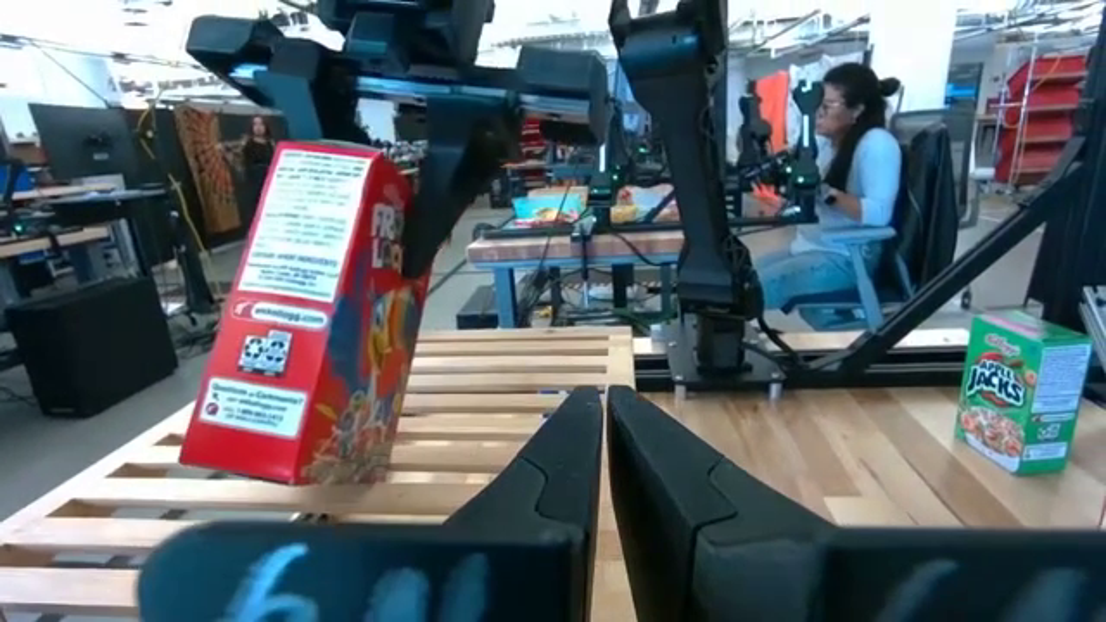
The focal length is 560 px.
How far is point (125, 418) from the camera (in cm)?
268.1
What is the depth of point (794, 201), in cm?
180.9
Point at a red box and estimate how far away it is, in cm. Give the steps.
Pixel: (294, 424)
Endpoints: (279, 481), (359, 147)
Span in pixels = sqrt((359 - 279)^2 + (481 - 147)^2) = 343 px
True span: about 11.9 cm
Distance from the camera = focal length * true span / span in pixels = 560 * 11.9 / 343 = 19.4 cm
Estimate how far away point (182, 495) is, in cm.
23.0
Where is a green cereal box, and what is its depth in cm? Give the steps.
Pixel: (1027, 360)
Endpoints: (1003, 467), (1035, 319)
Span in pixels = sqrt((1035 - 1003)^2 + (467 - 319)^2) = 151 px
True span: about 13.1 cm
Distance from the camera = focal length * true span / span in pixels = 560 * 13.1 / 151 = 48.6 cm
